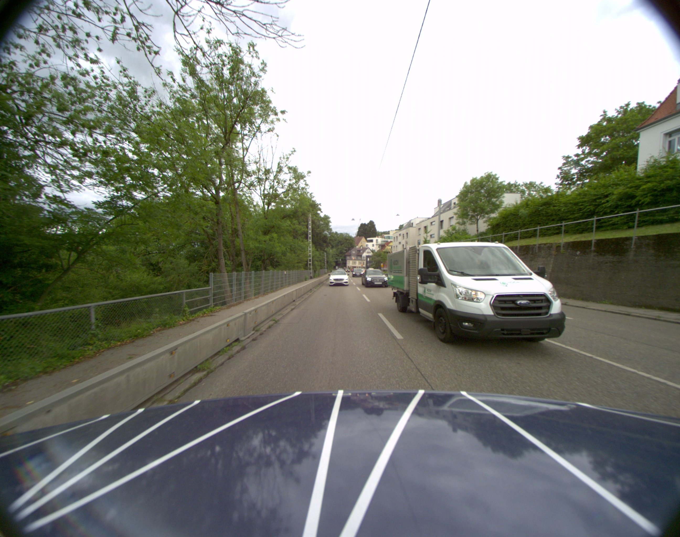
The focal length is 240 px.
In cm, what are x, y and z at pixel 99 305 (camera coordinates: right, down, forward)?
(-1182, 166, 1169)

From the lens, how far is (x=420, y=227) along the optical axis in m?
50.4

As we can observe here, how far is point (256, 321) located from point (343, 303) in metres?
5.94

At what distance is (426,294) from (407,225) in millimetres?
63779

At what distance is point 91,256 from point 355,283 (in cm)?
2266

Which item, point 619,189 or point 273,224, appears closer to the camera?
point 619,189

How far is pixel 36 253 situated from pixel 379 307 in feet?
30.6

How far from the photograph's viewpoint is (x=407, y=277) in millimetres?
6193

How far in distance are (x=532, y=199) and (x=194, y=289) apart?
33.3 meters

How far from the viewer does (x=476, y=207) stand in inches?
1038

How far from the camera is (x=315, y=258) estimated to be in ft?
122

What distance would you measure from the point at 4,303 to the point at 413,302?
8.39m

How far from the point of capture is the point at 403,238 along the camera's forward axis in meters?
64.8

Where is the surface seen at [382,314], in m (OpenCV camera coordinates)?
(1.48, 1.56, 8.59)

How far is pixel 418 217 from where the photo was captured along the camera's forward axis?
60986 mm

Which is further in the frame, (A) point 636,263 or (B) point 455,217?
(B) point 455,217

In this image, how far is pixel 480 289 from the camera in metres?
5.10

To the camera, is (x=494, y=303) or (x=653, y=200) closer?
(x=494, y=303)

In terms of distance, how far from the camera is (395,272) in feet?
26.7

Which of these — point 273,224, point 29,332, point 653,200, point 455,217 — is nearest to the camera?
point 29,332

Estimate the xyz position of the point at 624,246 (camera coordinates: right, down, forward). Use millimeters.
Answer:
(12139, -1036, 10234)

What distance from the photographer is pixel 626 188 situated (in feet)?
41.1

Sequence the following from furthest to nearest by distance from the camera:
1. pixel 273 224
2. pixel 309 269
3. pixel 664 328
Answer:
1. pixel 309 269
2. pixel 273 224
3. pixel 664 328
